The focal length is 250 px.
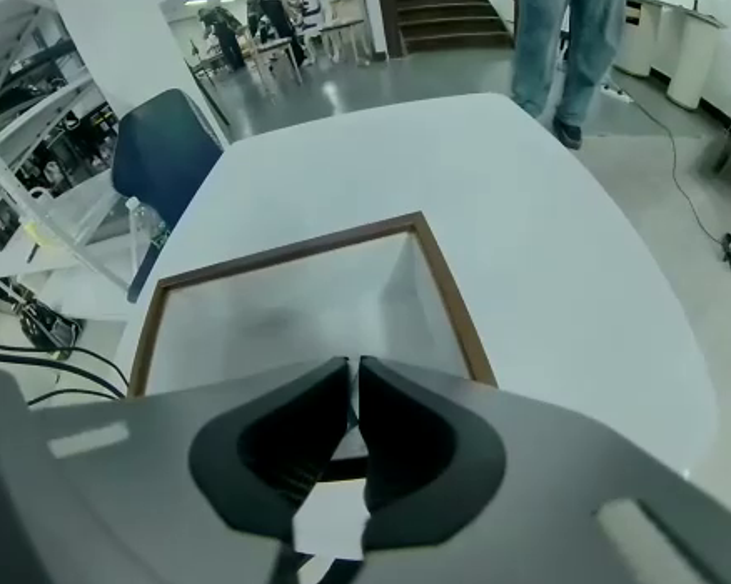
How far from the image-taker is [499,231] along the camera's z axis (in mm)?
225

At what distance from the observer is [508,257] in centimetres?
21.1

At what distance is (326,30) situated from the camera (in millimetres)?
1451

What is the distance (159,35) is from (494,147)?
107.8cm

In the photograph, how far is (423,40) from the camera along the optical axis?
1.576 metres

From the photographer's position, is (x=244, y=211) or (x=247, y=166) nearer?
(x=244, y=211)

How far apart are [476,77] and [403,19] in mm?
1237

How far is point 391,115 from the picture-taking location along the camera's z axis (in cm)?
36.9

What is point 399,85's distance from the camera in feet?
4.729

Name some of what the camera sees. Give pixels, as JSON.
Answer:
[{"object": "open box", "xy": [454, 299]}]

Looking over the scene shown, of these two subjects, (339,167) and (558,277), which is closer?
(558,277)

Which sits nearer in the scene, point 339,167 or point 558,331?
point 558,331

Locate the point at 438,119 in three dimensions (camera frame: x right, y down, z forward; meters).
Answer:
(0.122, -0.275, 0.341)

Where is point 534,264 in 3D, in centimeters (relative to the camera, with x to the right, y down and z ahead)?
(15.1, -1.9, 20.2)

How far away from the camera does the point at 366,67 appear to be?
1721 mm

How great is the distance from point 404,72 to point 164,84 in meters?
1.783

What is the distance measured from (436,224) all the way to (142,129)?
2.909ft

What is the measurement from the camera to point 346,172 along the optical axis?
31.1cm
